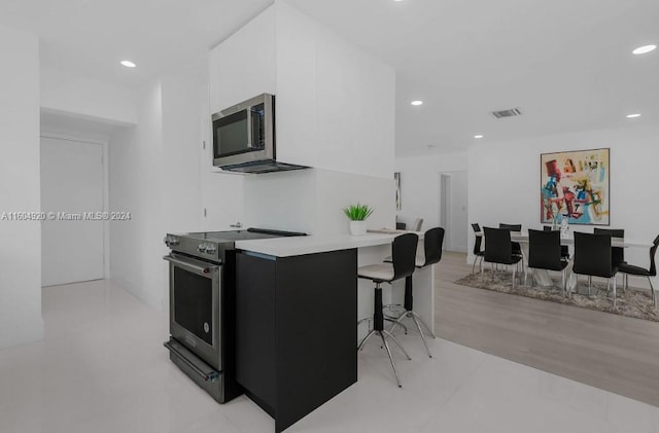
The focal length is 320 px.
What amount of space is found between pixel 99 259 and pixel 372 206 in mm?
4559

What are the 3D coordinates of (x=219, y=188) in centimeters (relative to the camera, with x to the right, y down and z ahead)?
(-129, -33, 373)

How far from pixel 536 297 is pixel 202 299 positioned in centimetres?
428

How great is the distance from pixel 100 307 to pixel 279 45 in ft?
11.5

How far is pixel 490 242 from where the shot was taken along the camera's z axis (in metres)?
4.90

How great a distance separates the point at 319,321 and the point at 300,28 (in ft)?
6.62

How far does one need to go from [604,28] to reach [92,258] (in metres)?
6.62

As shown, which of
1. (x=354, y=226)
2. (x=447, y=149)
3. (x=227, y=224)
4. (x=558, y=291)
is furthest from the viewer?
(x=447, y=149)

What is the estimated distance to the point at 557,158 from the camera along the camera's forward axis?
232 inches

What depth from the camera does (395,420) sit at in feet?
5.67

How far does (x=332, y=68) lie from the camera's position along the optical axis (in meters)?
2.54

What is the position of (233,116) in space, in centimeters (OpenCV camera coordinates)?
(-69, -72, 229)

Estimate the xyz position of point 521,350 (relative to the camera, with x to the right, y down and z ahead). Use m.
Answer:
(1.60, 1.12, 2.65)

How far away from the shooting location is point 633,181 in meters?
5.25

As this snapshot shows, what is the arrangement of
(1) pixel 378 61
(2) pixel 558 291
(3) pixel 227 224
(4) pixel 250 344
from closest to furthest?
(4) pixel 250 344
(1) pixel 378 61
(3) pixel 227 224
(2) pixel 558 291

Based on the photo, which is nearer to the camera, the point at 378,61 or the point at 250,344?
the point at 250,344

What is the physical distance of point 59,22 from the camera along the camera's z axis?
99.7 inches

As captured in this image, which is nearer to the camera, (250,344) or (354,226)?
(250,344)

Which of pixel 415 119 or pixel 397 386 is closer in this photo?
pixel 397 386

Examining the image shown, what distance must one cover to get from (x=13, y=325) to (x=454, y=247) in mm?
8542

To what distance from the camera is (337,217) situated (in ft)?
8.34

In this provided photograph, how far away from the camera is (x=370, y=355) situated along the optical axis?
2490 millimetres

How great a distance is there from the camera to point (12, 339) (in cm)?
263
